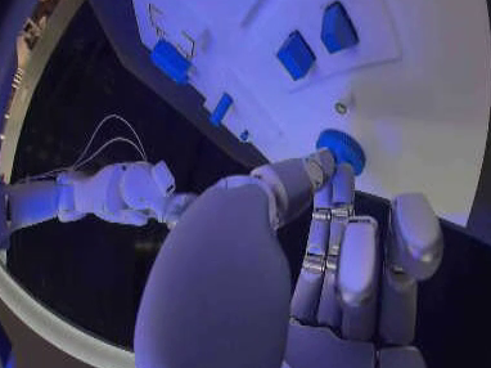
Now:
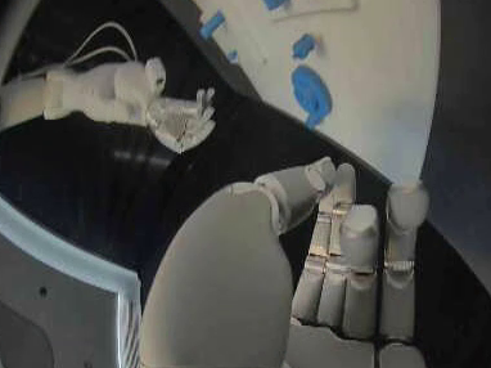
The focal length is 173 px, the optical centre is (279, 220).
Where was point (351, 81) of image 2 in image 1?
[391, 135]
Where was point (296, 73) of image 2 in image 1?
[321, 139]
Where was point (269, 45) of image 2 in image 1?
[286, 117]
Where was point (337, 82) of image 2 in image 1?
[373, 140]
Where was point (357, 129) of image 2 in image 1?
[397, 179]
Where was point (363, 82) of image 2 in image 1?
[405, 134]
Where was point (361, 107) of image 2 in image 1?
[403, 158]
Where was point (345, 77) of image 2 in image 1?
[383, 133]
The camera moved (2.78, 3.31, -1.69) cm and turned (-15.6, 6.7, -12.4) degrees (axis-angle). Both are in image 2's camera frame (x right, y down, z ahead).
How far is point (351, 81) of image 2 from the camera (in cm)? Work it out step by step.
In image 1: (391, 135)
Lens distortion: too large to triangulate
Depth by eye ≈ 13.2 cm
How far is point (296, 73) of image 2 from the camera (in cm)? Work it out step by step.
In image 1: (321, 139)
Lens distortion: too large to triangulate
Depth by eye ≈ 17.9 cm
